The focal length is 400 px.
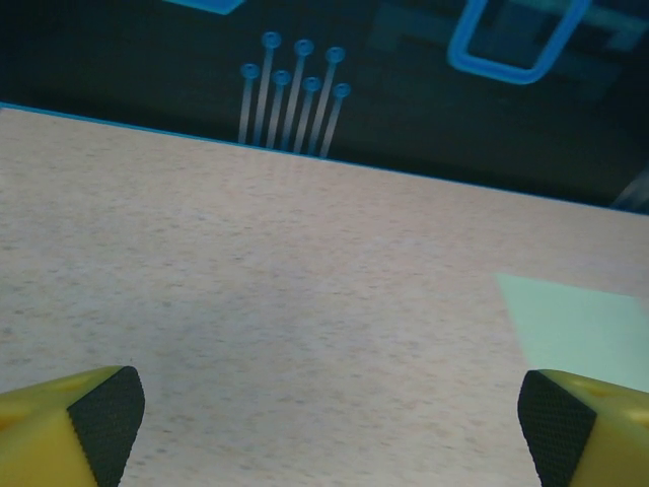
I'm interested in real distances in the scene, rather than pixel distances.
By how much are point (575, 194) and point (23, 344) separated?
2.408 ft

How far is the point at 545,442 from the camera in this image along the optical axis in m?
0.082

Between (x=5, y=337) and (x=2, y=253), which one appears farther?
(x=2, y=253)

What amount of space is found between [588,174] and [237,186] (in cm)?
53.8

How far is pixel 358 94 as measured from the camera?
0.497 meters

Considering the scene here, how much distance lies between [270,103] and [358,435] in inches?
15.43

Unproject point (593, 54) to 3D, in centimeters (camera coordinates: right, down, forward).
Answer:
(33.0, -23.1, 47.9)

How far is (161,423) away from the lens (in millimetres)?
254

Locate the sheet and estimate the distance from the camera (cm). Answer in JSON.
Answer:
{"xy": [588, 325], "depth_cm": 42.3}

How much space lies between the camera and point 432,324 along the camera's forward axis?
14.54 inches

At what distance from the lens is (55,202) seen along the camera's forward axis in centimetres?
36.4

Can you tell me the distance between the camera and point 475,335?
14.65 inches

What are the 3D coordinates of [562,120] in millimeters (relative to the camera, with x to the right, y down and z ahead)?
(329, -170, 540)

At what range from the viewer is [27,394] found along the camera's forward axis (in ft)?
0.242

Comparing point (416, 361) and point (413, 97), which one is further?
point (413, 97)

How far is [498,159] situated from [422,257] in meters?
0.250

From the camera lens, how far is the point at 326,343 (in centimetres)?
32.7

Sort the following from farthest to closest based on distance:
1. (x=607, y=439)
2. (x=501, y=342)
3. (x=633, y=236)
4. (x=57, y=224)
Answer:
(x=633, y=236) → (x=501, y=342) → (x=57, y=224) → (x=607, y=439)
